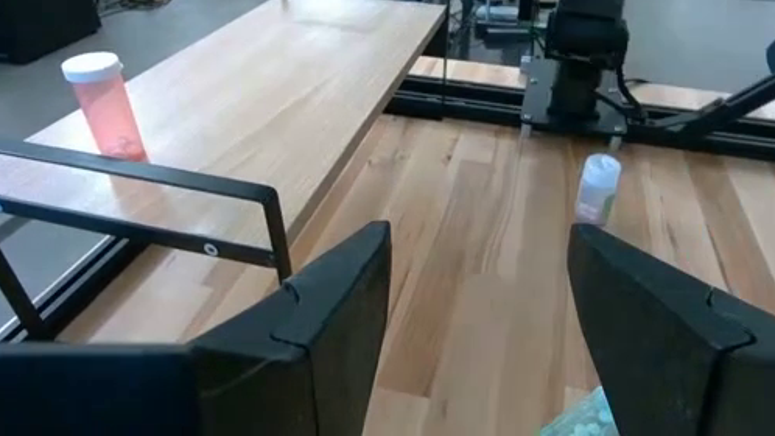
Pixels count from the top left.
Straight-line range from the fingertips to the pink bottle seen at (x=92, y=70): twenty-five centimetres.
